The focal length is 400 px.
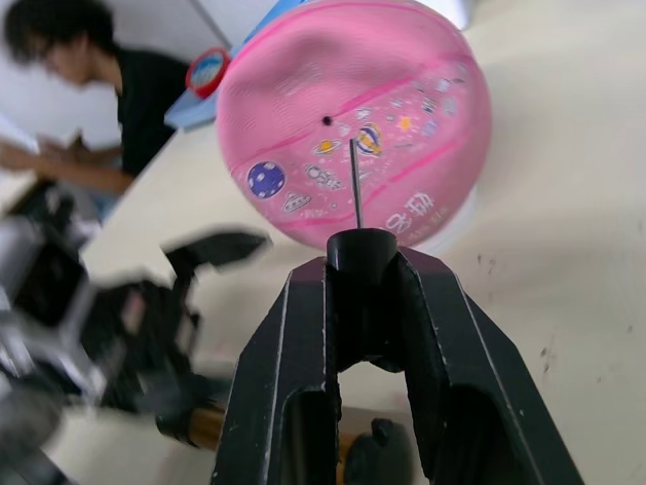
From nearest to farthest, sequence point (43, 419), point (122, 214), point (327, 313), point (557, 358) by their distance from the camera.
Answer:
point (327, 313), point (557, 358), point (43, 419), point (122, 214)

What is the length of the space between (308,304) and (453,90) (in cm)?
17.2

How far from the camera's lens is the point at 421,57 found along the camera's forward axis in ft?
0.668

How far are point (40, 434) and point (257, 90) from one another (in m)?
0.251

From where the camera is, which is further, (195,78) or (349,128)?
(195,78)

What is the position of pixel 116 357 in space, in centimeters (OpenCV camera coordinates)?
(-11.1, 6.1, 21.3)

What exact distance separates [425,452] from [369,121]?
0.204m

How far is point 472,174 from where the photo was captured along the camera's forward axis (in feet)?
0.750

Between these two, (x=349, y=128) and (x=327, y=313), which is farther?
(x=349, y=128)

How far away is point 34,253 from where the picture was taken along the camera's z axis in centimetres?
18.9

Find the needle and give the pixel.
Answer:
(354, 182)

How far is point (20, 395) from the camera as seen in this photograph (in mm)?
231

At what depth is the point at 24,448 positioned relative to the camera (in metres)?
0.236

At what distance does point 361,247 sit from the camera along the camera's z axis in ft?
0.274

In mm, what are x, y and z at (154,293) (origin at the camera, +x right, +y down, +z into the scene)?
(-96, 29, 227)

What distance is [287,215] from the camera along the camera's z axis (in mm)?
256

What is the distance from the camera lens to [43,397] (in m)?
0.233

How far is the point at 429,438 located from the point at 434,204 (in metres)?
0.177
